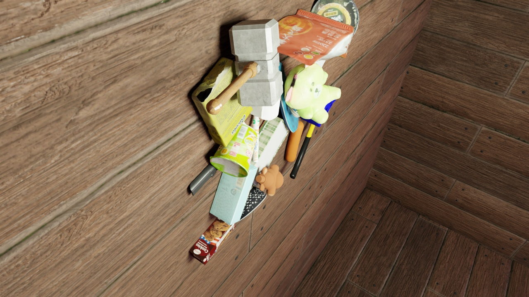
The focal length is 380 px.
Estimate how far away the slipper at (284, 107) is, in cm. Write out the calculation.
Edges: (279, 65), (297, 127)
Physical size parallel to the image plane ≈ 18.4 cm
Size in pixels = √((297 − 279)² + (127 − 65)²) = 65 px
Distance = focal length × physical size / size in pixels = 380 × 18.4 / 65 = 107.6 cm
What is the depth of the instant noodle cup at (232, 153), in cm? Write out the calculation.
Edges: (256, 131), (220, 171)
Physical size parallel to the image plane ≈ 13.0 cm
Size in pixels = √((256 − 220)² + (171 − 131)²) = 54 px
Distance = focal length × physical size / size in pixels = 380 × 13.0 / 54 = 91.5 cm
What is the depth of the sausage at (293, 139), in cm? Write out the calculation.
Edges: (299, 120), (289, 162)
Physical size parallel to the image plane ≈ 15.0 cm
Size in pixels = √((299 − 289)² + (162 − 120)²) = 43 px
Distance = focal length × physical size / size in pixels = 380 × 15.0 / 43 = 132.6 cm
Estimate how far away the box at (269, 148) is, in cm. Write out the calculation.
Edges: (282, 119), (254, 165)
Physical size parallel to the image plane ≈ 15.8 cm
Size in pixels = √((282 − 254)² + (165 − 119)²) = 54 px
Distance = focal length × physical size / size in pixels = 380 × 15.8 / 54 = 111.2 cm
